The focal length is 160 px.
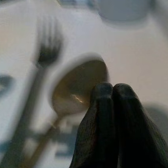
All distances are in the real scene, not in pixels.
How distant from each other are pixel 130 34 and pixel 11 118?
17.8cm

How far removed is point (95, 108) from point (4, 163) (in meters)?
0.065

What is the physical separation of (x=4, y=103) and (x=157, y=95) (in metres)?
0.123

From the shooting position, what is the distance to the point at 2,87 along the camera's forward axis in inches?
5.72

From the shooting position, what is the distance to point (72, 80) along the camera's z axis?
5.13 inches

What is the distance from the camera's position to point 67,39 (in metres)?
0.210

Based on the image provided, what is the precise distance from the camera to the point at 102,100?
0.248 ft

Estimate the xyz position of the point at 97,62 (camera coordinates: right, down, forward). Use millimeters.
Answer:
(12, -19, 146)

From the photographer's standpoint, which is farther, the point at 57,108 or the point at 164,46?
the point at 164,46

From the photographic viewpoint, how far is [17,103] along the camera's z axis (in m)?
0.128

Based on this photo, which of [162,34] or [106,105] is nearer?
[106,105]

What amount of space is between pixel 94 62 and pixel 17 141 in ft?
0.286

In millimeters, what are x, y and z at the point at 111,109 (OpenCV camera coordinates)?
(12, 11, 71)

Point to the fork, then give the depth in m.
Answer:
(45, 54), 0.181 m

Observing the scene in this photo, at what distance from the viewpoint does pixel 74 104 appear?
11.9 cm

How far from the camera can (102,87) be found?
94 millimetres

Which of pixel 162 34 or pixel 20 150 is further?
pixel 162 34

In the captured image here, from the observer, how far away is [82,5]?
0.290m
